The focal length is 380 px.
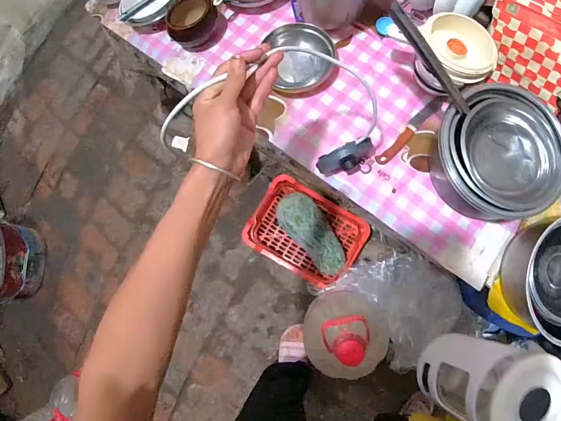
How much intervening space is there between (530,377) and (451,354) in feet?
0.379

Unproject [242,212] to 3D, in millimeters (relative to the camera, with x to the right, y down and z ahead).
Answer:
(-130, 4, 1274)

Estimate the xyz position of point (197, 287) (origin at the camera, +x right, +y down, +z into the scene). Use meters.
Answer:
(-0.303, 0.255, 1.282)

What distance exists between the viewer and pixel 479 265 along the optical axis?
0.618m

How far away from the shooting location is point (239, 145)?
376 millimetres

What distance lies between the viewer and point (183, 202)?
34.1cm

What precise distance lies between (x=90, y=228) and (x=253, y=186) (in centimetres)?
66.4

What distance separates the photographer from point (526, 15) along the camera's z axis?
477 millimetres

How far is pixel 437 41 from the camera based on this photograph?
1.907 ft

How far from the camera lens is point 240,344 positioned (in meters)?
1.220

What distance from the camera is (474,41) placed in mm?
560

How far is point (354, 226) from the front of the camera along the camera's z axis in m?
1.111

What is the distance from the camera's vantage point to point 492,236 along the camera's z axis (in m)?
0.628

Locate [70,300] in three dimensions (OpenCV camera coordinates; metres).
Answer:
(-0.860, 0.290, 1.283)
